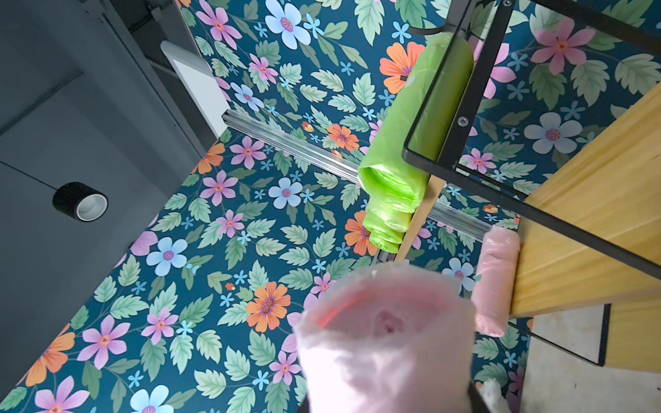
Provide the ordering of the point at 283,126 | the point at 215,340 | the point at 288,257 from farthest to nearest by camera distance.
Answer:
the point at 283,126
the point at 288,257
the point at 215,340

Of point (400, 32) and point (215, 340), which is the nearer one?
point (400, 32)

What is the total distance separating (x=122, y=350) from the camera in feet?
2.302

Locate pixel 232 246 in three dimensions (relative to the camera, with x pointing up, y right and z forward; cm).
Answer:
(-8.9, -22.5, 78.8)

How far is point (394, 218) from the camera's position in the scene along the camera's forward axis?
1.023ft

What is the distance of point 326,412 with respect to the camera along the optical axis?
6.2 cm

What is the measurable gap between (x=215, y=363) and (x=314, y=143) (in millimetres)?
530

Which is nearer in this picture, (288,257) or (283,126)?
(288,257)

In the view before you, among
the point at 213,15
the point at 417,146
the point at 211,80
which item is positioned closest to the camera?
the point at 417,146

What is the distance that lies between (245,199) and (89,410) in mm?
472

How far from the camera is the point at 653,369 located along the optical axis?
0.307m

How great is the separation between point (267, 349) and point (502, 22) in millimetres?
679

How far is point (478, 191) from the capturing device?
188 millimetres

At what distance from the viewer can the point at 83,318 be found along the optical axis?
28.97 inches

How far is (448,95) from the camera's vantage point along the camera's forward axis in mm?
219

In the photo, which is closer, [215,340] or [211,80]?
[215,340]

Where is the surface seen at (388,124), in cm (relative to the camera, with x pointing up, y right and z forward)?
(5.8, 4.6, 22.7)

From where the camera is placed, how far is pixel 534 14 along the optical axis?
0.364 metres

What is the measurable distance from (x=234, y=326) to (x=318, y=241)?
25.3cm

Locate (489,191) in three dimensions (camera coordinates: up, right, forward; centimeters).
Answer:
(0.9, 10.4, 18.3)

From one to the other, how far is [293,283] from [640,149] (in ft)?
2.171

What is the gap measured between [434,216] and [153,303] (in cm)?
68.2

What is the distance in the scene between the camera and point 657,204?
0.193m
